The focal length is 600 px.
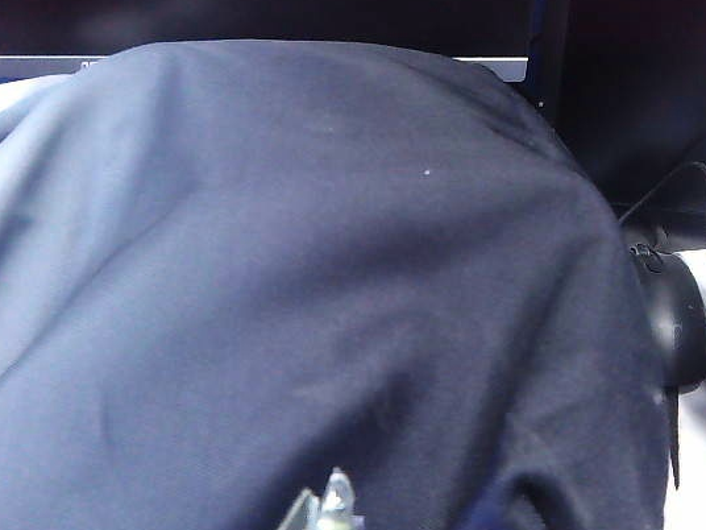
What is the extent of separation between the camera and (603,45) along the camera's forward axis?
0.42 meters

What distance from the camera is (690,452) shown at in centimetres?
30.5

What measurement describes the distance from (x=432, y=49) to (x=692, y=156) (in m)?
0.21

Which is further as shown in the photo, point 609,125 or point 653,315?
point 609,125

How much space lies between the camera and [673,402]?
33.2 centimetres

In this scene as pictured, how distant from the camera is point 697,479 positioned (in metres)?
0.29

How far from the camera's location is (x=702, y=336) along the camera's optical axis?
33.8 centimetres

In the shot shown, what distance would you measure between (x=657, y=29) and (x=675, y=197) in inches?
5.12

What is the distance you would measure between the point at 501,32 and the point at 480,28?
0.59 inches

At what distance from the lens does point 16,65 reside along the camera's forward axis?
45.4 centimetres

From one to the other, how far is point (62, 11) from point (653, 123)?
1.427 ft

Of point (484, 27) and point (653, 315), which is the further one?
point (484, 27)

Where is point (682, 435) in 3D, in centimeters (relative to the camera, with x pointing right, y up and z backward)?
(17.5, -9.0, -31.4)

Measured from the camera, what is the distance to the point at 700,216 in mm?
460

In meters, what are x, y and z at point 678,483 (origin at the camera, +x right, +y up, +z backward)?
(0.161, -0.107, -0.292)

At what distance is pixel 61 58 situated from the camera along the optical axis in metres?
0.45

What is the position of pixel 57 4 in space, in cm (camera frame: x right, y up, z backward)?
(-20.8, 18.3, -43.1)

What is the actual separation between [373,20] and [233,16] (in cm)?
9.8

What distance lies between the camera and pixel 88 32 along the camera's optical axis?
43.8 centimetres

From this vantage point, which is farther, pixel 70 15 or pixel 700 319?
pixel 70 15

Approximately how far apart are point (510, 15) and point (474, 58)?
3.6 centimetres
